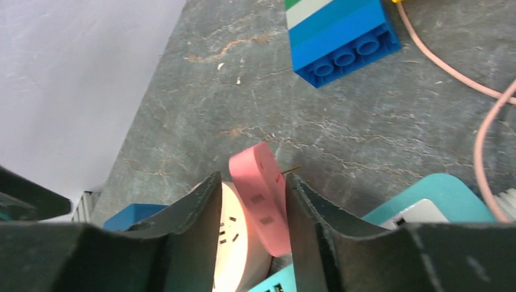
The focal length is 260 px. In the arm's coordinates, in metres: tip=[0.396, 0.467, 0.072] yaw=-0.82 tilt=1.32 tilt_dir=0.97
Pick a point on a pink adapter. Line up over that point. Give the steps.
Pink adapter: pixel (258, 179)
Where the gripper would land: (253, 176)
Error right in the image ≈ 0.007 m
Error up in the image ≈ -0.004 m
Image right, in the arm's axes = (cos(yaw), sin(yaw)) = (cos(-0.82), sin(-0.82)) = (0.682, -0.731)
Image up, in the arm's axes = (-sin(yaw), cos(yaw)) = (0.731, 0.682)
Move = error right × image right + error up × image up = 0.007 × (0.682, -0.731) + (-0.004) × (0.731, 0.682) = (0.002, -0.008) m
Goal = tip + move = (0.396, 0.467) + (0.002, -0.008) = (0.398, 0.459) m
Distance to move = √(0.002² + (-0.008)²) = 0.008 m
Lined up before the move (within 0.02 m)? 0.008 < 0.02, so yes
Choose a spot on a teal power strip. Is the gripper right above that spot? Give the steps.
Teal power strip: pixel (439, 188)
Where the gripper would land: (253, 176)
Error right in the image ≈ 0.083 m
Error up in the image ≈ -0.014 m
Image right, in the arm's axes = (cos(yaw), sin(yaw)) = (cos(-0.82), sin(-0.82)) = (0.682, -0.731)
Image up, in the arm's axes = (-sin(yaw), cos(yaw)) = (0.731, 0.682)
Move = error right × image right + error up × image up = 0.083 × (0.682, -0.731) + (-0.014) × (0.731, 0.682) = (0.046, -0.070) m
Goal = tip + move = (0.396, 0.467) + (0.046, -0.070) = (0.442, 0.397) m
Distance to move = √(0.046² + (-0.070)²) = 0.084 m
Lined up (within 0.02 m)? 0.084 ≥ 0.02, so no
